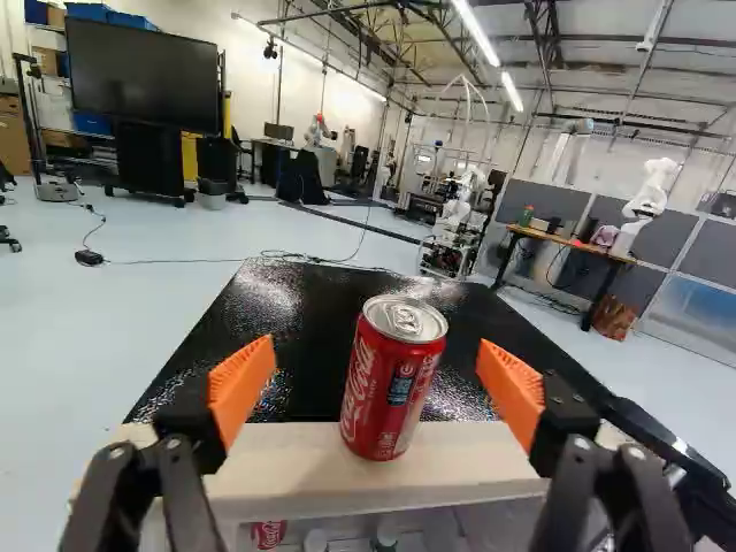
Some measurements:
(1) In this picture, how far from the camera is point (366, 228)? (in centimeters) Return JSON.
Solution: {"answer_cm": 460.4}
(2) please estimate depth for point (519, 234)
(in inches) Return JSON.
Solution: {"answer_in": 113.5}
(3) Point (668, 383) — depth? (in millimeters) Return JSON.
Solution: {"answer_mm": 1965}
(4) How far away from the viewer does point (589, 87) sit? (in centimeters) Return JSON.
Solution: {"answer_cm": 605.1}
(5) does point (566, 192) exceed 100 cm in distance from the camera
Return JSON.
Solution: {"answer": true}
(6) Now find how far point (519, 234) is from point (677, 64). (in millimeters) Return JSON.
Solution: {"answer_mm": 5863}
